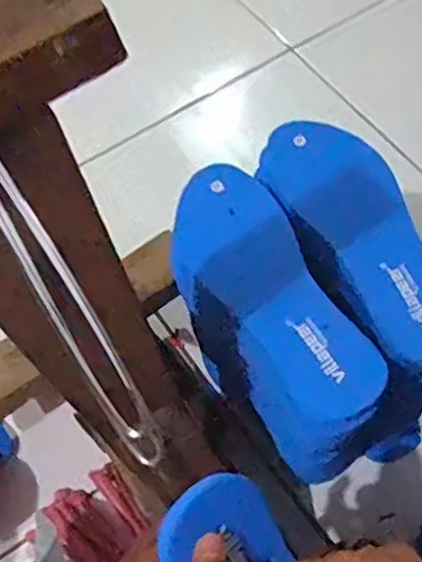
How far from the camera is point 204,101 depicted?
1.114 metres

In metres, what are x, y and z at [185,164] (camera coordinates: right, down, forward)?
(-0.039, -0.191, 1.151)

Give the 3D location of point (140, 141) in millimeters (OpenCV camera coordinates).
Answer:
(-113, -227, 1147)

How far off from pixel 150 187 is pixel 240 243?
62.4cm

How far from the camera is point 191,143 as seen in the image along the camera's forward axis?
3.746 ft

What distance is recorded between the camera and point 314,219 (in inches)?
21.68

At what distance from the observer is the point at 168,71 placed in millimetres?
1119

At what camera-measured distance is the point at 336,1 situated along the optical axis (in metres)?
1.172

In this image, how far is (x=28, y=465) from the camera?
0.743 metres

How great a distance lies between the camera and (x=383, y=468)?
68.2 centimetres

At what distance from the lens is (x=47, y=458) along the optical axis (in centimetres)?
76.1

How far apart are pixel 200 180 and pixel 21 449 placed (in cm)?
37.1

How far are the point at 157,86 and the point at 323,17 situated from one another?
0.321m

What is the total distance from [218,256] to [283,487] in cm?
27.0

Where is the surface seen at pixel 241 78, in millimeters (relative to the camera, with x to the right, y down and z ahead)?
(51, -317, 1088)

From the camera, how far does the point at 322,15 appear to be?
46.78 inches
